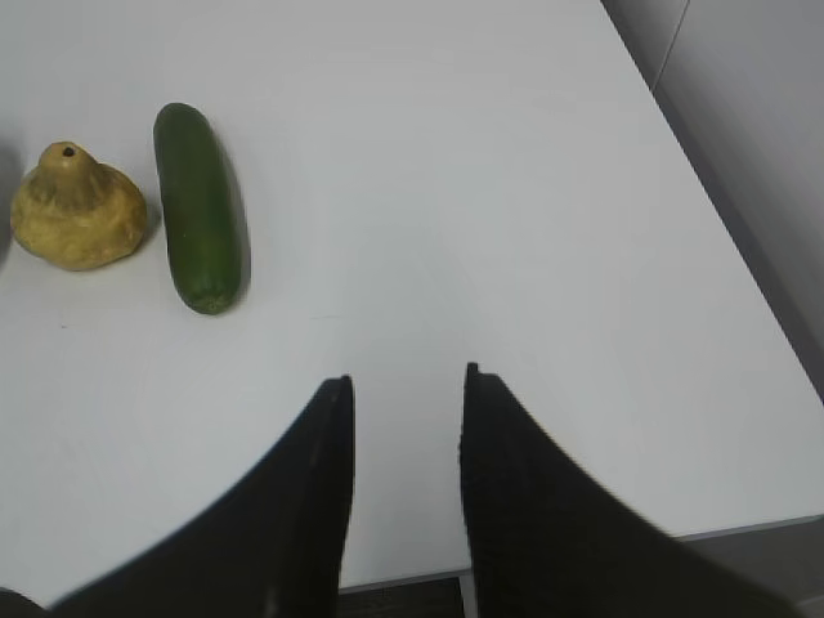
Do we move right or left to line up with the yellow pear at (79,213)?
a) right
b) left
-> b
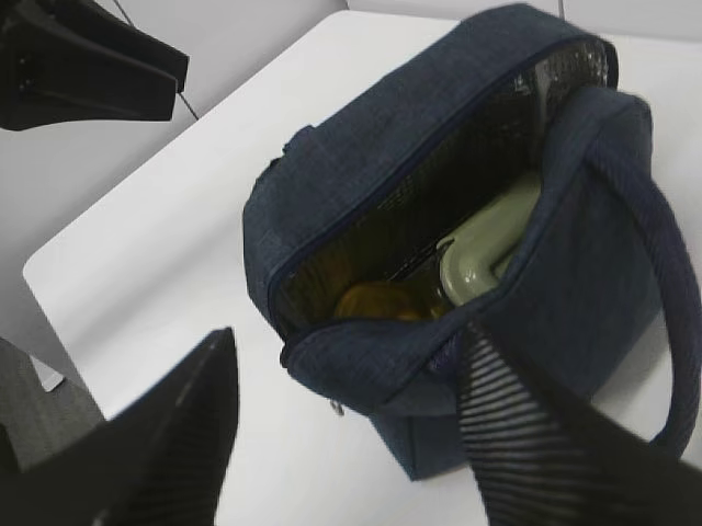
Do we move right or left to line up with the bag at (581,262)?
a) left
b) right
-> b
